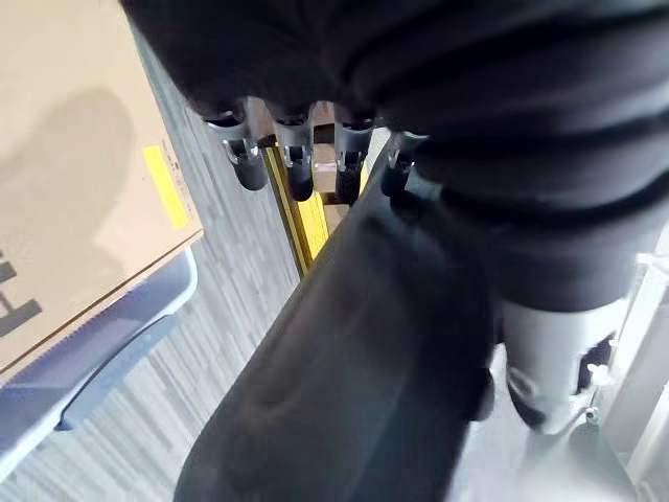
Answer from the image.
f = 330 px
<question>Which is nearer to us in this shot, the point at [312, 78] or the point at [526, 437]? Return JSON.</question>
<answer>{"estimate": "point at [312, 78]"}</answer>
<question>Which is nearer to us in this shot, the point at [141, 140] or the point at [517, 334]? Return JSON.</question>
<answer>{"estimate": "point at [517, 334]"}</answer>
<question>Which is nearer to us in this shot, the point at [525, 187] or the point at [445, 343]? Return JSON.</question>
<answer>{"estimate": "point at [525, 187]"}</answer>
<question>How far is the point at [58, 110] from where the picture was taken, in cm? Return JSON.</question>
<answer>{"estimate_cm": 30.4}</answer>
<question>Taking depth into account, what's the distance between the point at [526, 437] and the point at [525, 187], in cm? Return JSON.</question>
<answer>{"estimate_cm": 14.8}</answer>
